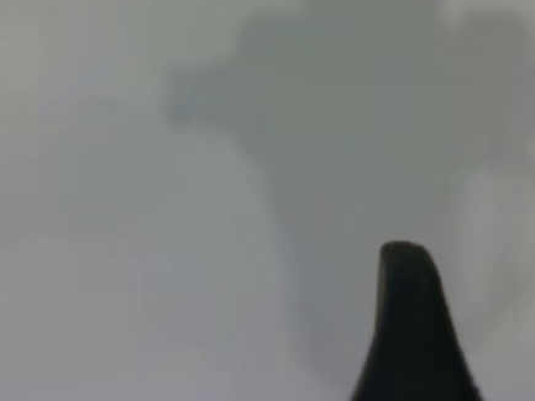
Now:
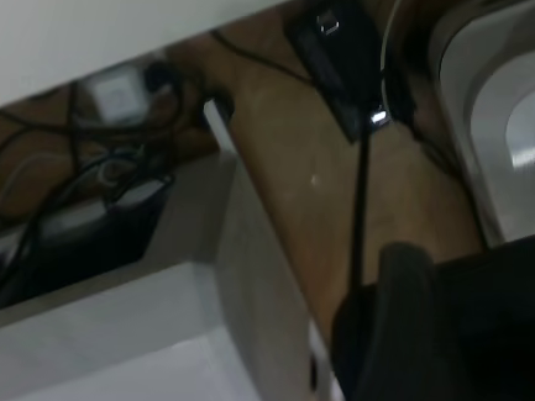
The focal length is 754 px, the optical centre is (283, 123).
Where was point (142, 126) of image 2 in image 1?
out of view
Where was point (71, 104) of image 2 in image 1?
out of view
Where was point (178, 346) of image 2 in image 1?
out of view
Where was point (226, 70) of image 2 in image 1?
out of view
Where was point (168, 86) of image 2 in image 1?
out of view
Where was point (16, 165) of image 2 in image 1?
out of view
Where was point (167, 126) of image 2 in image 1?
out of view
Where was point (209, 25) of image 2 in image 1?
out of view
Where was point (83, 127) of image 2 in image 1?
out of view
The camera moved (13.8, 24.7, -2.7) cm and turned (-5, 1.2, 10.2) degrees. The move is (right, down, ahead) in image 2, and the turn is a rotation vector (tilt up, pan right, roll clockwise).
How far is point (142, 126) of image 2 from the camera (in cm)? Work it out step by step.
Same point in image 1: out of view, so can't triangulate
Estimated depth ≈ 53.1 cm
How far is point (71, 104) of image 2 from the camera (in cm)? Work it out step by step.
Same point in image 1: out of view, so can't triangulate
Estimated depth ≈ 52.8 cm
